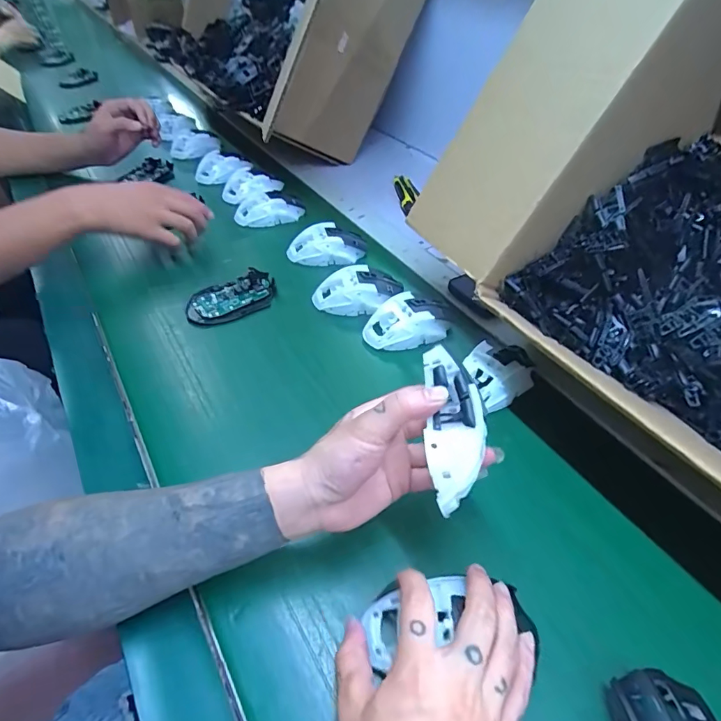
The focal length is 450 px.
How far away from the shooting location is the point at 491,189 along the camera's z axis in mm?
483

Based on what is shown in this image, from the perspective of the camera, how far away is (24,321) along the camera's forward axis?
2.539ft

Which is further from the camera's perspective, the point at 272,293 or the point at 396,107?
the point at 396,107

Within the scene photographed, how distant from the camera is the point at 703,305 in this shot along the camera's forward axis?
40.8 cm

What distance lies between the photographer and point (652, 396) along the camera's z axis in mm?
383

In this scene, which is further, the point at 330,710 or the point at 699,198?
the point at 699,198

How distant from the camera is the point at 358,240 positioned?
667 mm

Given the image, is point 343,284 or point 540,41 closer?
point 540,41

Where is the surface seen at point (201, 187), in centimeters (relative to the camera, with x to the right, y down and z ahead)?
(-28.5, -31.2, 81.0)

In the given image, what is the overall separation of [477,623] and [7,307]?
857 millimetres

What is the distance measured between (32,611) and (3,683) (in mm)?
517

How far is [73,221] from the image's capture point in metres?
0.550

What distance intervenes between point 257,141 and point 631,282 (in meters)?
0.758

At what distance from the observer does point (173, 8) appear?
4.721ft

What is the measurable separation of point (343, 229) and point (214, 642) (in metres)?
0.533

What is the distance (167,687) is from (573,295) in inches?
17.21

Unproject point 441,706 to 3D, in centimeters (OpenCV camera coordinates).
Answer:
(4.2, 17.9, 23.3)

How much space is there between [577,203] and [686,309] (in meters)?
0.138

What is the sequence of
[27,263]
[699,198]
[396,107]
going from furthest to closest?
[396,107] > [27,263] > [699,198]

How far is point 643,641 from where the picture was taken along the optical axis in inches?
12.78

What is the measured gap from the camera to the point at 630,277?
419 mm

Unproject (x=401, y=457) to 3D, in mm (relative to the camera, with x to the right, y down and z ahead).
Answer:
(31, 73, 342)

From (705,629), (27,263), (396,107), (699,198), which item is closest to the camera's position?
(705,629)
